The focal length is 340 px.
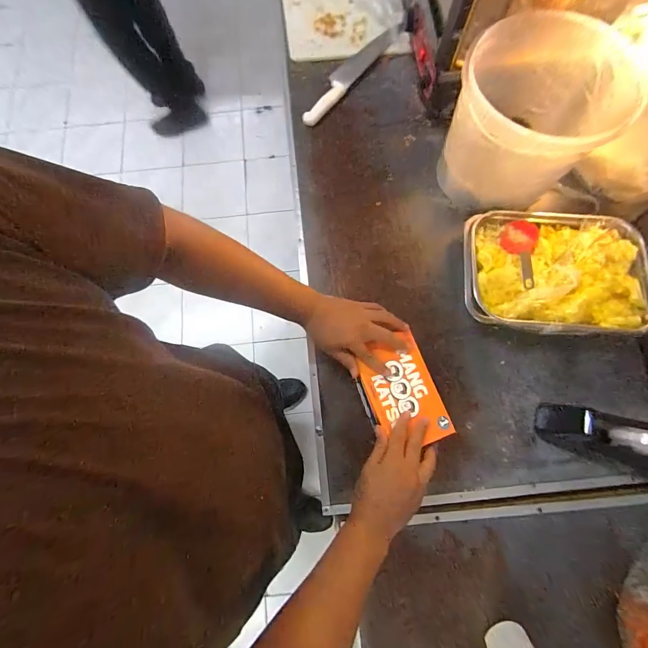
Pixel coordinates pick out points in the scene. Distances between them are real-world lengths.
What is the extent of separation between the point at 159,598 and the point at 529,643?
0.50 metres

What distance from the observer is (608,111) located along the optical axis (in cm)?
53.9

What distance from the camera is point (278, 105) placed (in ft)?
5.32

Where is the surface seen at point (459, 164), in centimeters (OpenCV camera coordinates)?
(25.7, -30.8, 64.7)

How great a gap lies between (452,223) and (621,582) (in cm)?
61.1

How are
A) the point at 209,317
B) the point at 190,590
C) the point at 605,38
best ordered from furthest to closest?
the point at 209,317 > the point at 605,38 > the point at 190,590

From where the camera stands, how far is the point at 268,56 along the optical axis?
1.95m

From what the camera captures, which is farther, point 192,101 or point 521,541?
point 192,101

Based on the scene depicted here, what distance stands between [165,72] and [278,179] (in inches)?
31.29

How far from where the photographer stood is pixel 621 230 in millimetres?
603

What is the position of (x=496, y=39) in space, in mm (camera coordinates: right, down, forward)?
(275, -458, 535)

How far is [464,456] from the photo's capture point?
0.57 meters

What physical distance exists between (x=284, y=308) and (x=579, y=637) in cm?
61.2

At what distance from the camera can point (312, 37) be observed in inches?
29.38

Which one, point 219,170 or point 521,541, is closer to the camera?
point 521,541

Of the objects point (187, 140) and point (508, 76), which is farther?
point (187, 140)

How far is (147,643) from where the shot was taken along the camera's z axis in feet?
1.14

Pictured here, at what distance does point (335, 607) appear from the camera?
396mm

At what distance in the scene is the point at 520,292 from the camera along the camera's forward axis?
57.5 centimetres

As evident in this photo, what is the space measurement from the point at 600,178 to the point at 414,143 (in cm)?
35.2

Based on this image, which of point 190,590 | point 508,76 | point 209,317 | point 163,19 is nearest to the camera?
point 190,590

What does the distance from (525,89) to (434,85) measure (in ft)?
0.53

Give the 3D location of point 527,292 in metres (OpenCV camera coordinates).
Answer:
(0.334, -0.054, 0.573)
